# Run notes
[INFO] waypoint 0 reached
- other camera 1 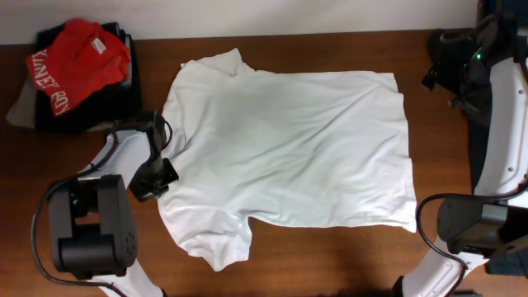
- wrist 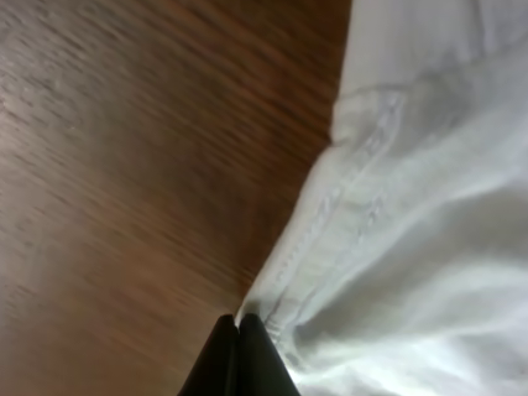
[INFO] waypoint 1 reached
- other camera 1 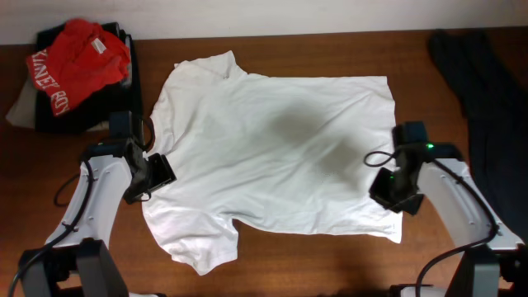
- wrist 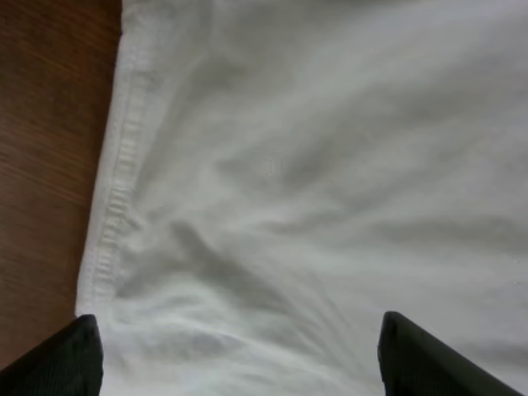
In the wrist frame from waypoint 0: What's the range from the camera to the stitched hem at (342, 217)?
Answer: The stitched hem at (342, 217) sits about 3.2 inches away.
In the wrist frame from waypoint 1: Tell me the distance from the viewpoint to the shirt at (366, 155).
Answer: It's roughly 5.9 inches from the lens.
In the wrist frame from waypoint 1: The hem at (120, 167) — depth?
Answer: Estimated at 5.7 inches.
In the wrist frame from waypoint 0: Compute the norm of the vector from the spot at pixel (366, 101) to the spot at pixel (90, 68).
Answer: Roughly 2.1 inches in a straight line.
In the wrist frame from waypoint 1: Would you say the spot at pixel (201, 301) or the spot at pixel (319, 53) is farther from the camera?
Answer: The spot at pixel (201, 301), I'd say.
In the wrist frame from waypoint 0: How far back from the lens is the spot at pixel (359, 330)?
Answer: Roughly 3.7 inches.
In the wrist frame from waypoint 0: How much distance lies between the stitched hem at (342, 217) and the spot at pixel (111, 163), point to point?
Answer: About 2.0 inches.
